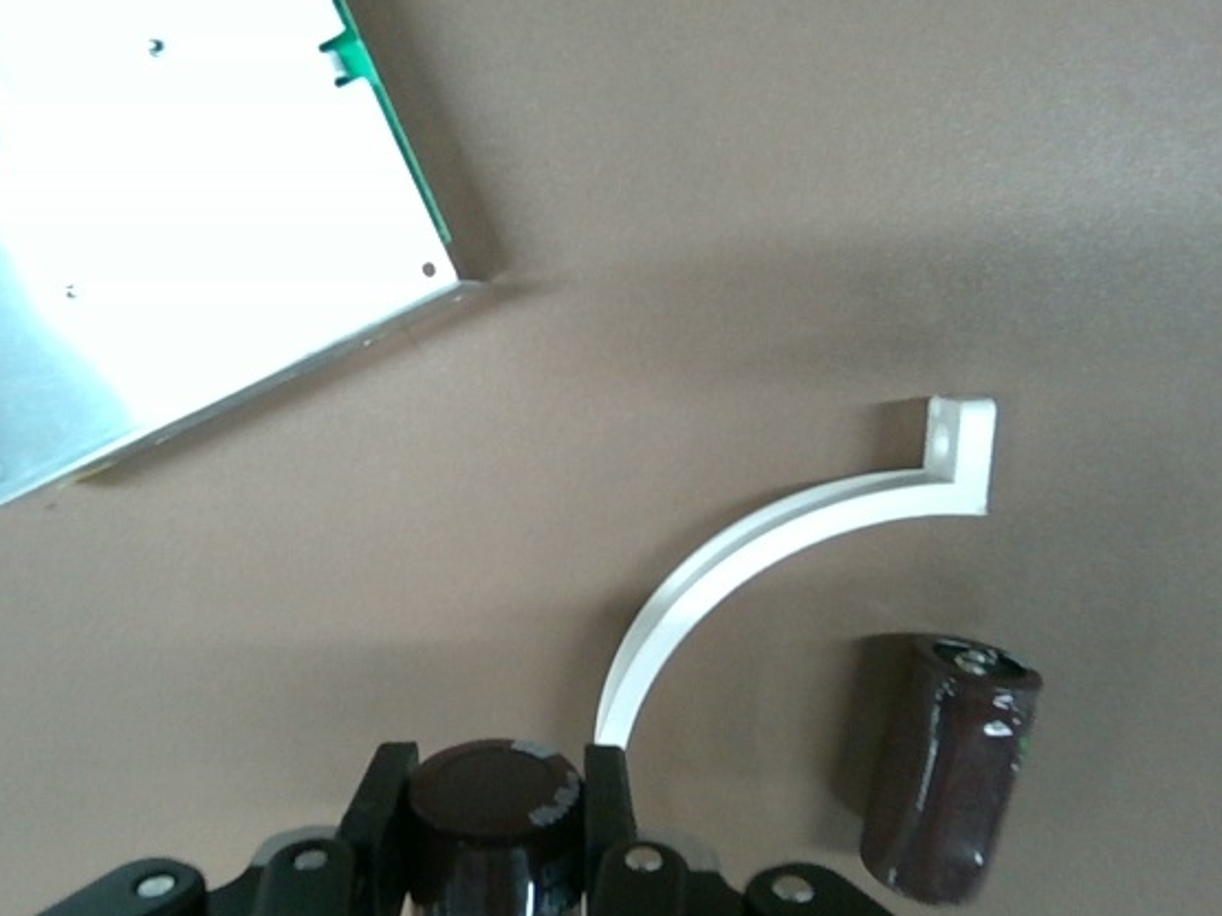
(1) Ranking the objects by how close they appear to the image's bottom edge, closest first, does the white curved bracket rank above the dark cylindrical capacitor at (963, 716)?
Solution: no
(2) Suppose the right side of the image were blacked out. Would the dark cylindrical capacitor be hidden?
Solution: yes
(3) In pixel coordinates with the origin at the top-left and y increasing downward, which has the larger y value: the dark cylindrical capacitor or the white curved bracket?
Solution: the dark cylindrical capacitor
